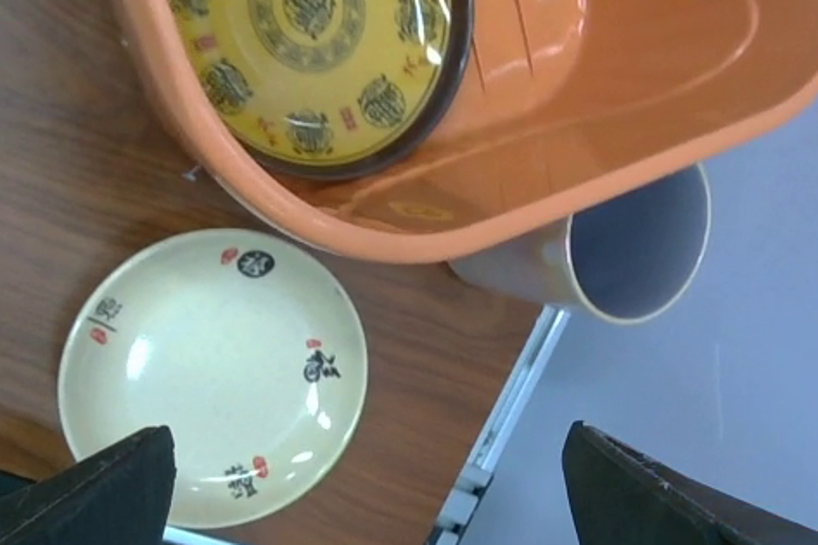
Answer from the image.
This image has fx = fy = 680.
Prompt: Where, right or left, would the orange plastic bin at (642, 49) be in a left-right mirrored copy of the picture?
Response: Left.

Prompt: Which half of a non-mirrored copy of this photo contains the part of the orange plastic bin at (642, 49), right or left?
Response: Right.

